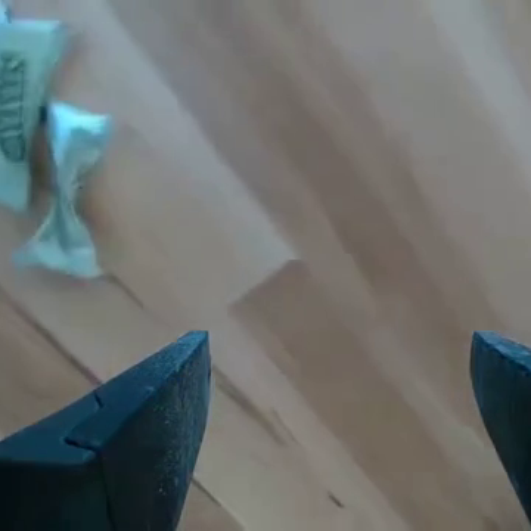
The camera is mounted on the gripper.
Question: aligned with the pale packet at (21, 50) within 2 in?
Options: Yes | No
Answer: No

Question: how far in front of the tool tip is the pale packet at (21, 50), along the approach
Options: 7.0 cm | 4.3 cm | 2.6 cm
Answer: 7.0 cm

